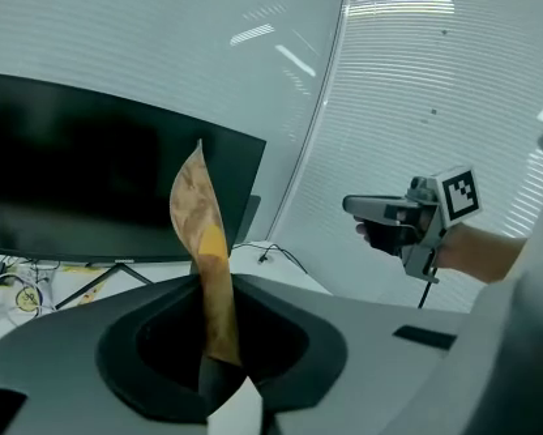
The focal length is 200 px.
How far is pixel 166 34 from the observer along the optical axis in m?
0.319

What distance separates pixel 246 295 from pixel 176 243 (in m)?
0.427

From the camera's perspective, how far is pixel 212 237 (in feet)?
0.349

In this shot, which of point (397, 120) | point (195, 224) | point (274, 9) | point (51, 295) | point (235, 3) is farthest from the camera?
point (397, 120)

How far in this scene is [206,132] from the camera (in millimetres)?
376

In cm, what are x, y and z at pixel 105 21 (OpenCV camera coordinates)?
(-35.5, -44.3, 20.1)

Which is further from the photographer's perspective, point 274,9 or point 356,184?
point 356,184

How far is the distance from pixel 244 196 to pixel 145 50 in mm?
476

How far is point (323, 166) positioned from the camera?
36.42 inches

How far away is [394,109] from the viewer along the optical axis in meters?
0.705

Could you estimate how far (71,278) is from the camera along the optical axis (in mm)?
335

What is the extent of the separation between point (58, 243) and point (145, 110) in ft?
1.084

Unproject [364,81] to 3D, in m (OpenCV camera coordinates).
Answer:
(0.456, -0.580, 0.759)

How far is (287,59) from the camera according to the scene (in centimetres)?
63.4

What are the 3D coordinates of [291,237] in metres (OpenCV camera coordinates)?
(0.103, 0.100, 1.039)

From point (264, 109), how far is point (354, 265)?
2.395 ft

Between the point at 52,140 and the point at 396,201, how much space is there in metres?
0.556

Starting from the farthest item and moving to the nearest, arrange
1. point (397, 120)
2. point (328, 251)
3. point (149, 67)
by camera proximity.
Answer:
point (328, 251) > point (397, 120) > point (149, 67)

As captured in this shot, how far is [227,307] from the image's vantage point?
93mm

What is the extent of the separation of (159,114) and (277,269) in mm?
735

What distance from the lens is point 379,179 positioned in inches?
30.63

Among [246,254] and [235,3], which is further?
[246,254]

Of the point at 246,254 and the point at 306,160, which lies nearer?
the point at 246,254
